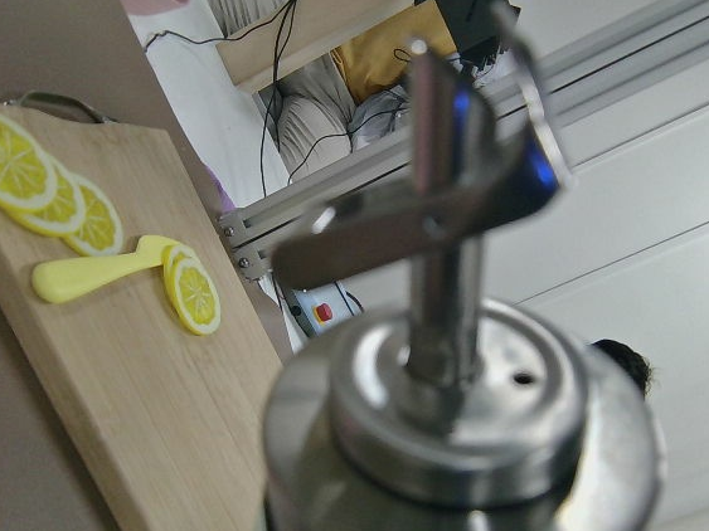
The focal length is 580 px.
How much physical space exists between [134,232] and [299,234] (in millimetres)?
306

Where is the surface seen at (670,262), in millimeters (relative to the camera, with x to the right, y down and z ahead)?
(1242, -13, 2251)

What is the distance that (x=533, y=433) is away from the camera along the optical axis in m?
0.122

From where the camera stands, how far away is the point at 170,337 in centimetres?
38.6

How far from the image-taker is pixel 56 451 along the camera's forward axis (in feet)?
0.937

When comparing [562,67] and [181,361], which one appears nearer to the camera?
[181,361]

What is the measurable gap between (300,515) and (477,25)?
1141 millimetres

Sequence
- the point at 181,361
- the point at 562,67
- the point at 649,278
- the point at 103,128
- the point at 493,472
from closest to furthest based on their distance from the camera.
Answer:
the point at 493,472 → the point at 181,361 → the point at 103,128 → the point at 562,67 → the point at 649,278

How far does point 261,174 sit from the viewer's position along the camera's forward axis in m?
1.101

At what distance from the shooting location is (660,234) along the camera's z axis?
2244 mm

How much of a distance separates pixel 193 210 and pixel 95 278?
0.568 ft

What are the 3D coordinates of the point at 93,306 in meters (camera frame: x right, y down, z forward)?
(-0.146, 0.023, 0.332)

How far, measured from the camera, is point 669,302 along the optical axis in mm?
2272

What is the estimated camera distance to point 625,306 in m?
2.307

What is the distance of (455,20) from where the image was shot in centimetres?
112.2

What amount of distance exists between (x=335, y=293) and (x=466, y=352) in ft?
3.174

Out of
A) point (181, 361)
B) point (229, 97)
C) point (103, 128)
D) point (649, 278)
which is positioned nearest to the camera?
point (181, 361)

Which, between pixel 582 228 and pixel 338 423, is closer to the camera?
pixel 338 423

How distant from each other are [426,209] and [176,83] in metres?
0.899

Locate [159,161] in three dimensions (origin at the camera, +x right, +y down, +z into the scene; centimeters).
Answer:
(-15.8, -8.4, 47.8)

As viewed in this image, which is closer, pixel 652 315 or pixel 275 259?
pixel 275 259

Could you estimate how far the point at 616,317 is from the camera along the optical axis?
2320 mm

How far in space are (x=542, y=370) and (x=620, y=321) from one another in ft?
7.952
